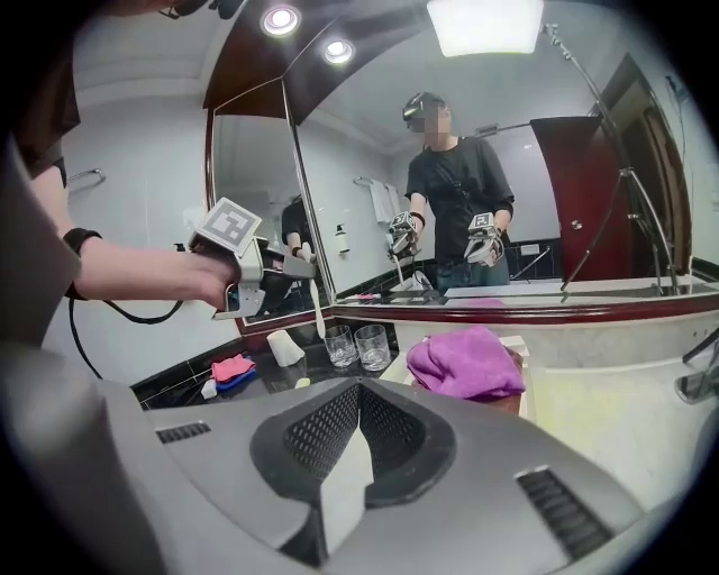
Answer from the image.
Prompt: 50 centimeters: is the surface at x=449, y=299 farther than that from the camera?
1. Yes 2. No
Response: 1

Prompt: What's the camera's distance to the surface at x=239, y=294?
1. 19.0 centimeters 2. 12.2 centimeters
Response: 1

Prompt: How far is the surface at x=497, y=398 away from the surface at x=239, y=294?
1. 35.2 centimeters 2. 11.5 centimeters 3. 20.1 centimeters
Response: 1

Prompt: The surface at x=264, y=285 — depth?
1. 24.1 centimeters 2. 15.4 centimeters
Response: 1

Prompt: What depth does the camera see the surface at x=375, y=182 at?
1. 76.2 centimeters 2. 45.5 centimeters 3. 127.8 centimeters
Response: 3

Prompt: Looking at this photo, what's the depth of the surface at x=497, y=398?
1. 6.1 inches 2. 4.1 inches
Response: 1

